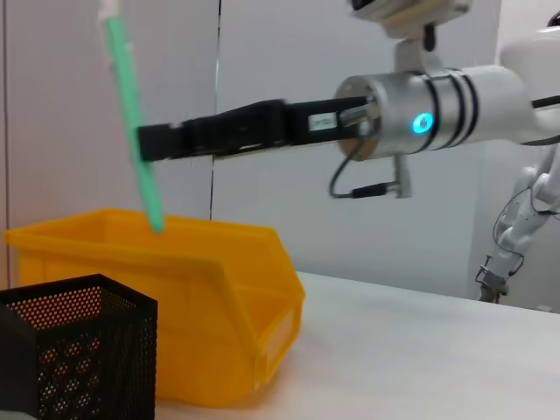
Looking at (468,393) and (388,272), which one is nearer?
(468,393)

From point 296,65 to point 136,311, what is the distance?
1.869ft

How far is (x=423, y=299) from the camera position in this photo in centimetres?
70.5

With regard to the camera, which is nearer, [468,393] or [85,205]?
[468,393]

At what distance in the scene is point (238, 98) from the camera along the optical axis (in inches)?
32.21

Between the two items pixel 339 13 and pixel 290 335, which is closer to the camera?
pixel 290 335

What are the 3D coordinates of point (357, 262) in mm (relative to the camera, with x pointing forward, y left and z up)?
(820, -128, -76)

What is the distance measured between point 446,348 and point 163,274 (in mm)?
320

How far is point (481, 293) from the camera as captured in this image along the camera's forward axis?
6.357 ft

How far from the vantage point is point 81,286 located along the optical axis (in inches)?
14.00

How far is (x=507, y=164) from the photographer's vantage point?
2.305 meters

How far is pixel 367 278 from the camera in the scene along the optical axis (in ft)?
2.692

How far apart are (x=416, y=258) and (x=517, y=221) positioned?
1.093 metres

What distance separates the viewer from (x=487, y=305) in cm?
70.2

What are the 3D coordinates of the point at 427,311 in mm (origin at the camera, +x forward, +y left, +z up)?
(663, -189, -122)

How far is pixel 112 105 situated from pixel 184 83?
16.3 centimetres

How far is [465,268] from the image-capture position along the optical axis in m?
0.787

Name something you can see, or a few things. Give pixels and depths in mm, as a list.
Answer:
- holder (80, 351): 285 mm
